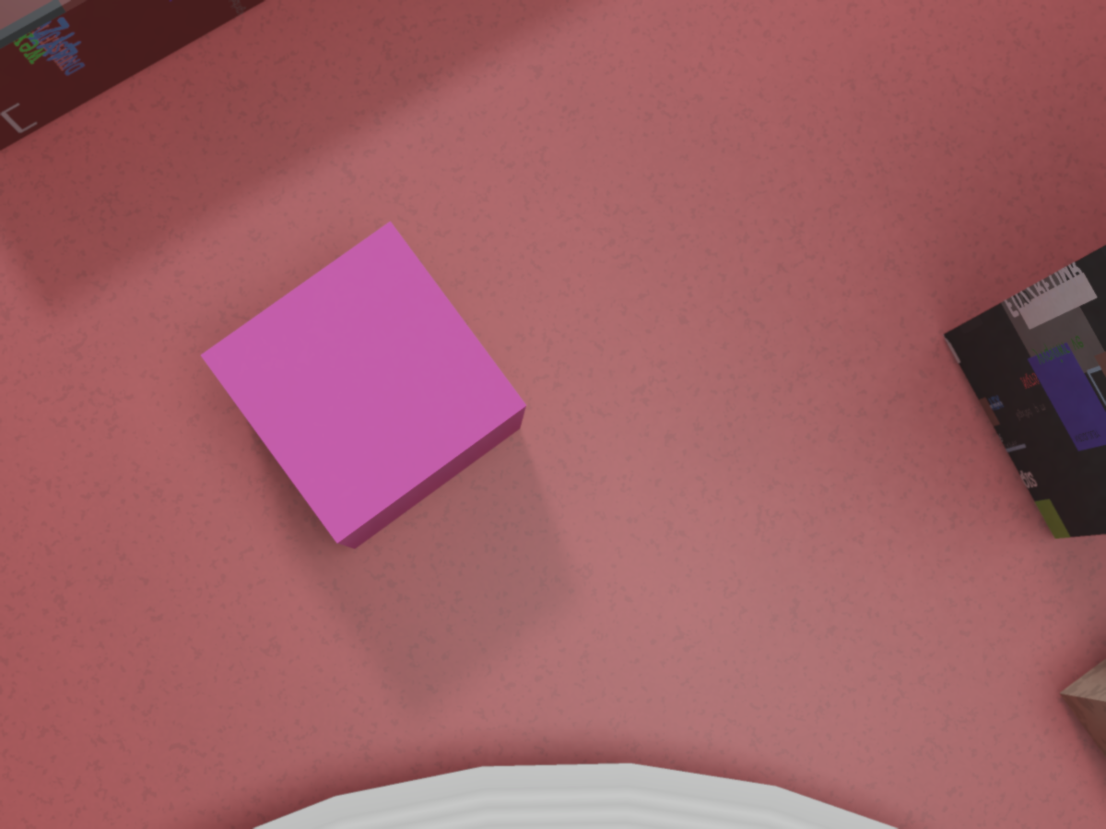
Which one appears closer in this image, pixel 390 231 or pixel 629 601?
pixel 390 231

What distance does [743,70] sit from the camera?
273 mm

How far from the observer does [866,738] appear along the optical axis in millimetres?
262

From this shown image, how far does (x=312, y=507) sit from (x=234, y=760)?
0.053m

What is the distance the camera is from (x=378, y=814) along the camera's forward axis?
240mm

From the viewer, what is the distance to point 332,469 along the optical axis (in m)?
0.229

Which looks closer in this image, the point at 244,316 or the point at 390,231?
the point at 390,231

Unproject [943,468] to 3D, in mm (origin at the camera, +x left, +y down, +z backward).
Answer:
(-65, 9, -267)

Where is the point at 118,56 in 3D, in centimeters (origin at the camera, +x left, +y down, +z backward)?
(7.0, -5.7, -25.7)

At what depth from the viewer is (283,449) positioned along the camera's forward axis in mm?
229

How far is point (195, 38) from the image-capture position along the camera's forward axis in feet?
0.878

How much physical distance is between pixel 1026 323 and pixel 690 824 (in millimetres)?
90

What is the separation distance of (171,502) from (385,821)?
63mm

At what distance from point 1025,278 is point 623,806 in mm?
111

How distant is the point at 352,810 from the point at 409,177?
0.338 ft

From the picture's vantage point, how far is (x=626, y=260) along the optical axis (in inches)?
10.57

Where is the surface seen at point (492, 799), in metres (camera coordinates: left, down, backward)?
(0.009, 0.058, -0.241)

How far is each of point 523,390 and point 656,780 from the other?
6.7 cm

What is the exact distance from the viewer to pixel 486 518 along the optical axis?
0.263 meters

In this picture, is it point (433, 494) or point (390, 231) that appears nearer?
point (390, 231)

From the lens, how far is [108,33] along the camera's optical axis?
248 millimetres
